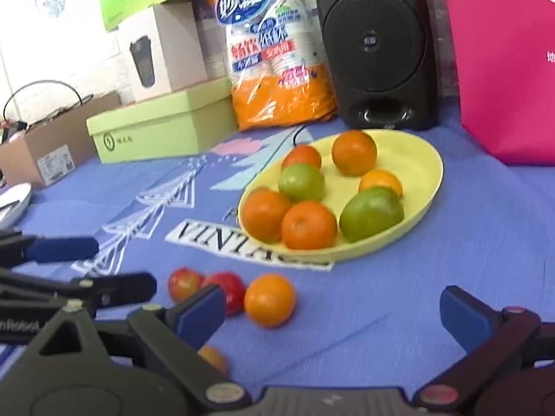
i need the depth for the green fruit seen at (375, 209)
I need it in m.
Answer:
Roughly 0.247 metres.
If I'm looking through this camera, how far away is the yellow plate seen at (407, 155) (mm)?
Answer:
Maybe 349 millimetres.
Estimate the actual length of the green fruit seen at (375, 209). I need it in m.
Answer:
Looks like 0.046 metres.
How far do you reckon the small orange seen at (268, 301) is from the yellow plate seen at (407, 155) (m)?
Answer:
About 0.208 metres, straight-line.
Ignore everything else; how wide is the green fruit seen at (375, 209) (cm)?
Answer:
That'd be about 3.2 centimetres.
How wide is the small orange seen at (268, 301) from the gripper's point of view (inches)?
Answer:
It's about 1.2 inches across.
